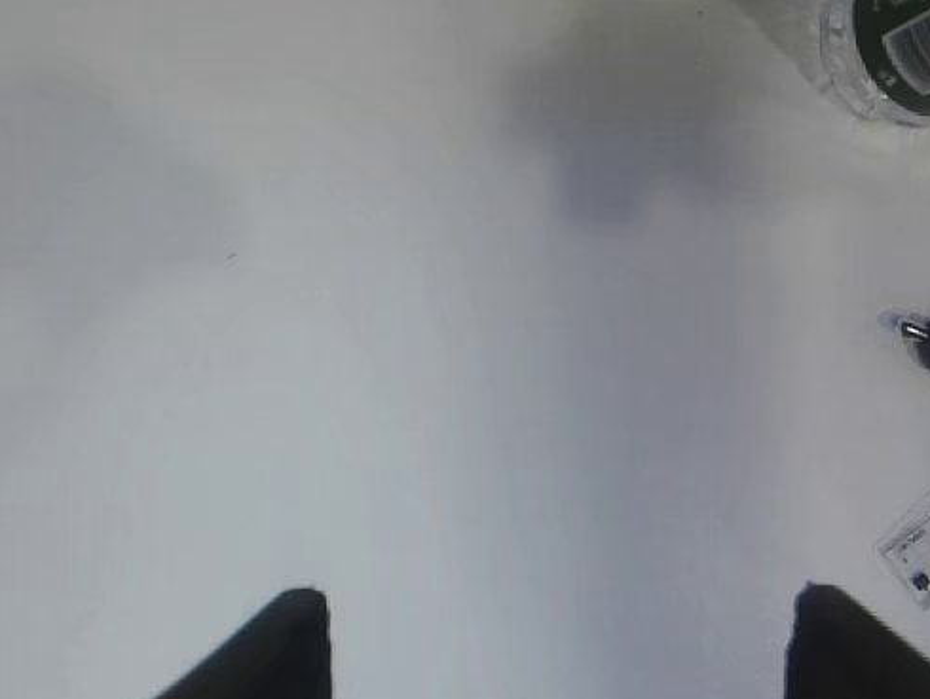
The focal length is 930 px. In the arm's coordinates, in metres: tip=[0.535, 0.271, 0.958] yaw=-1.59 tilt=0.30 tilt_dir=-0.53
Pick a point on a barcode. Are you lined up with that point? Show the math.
Barcode: pixel (929, 54)
Where the gripper would land: (467, 445)
Error right in the picture ≈ 0.119 m
Error up in the picture ≈ 0.112 m
Picture right, in the arm's axes = (cos(yaw), sin(yaw)) = (cos(-1.59), sin(-1.59)) = (-0.019, -1.000)
Picture up, in the arm's axes = (-sin(yaw), cos(yaw)) = (1.000, -0.019)
Move = error right * picture right + error up * picture up = 0.119 * (-0.019, -1.000) + 0.112 * (1.000, -0.019) = (0.110, -0.121) m
Target = tip + move = (0.535, 0.271) + (0.110, -0.121) = (0.645, 0.150) m
Distance to move = sqrt(0.110^2 + (-0.121)^2) = 0.164 m
Lined up (within 0.02 m)? 0.164 >= 0.02, so no
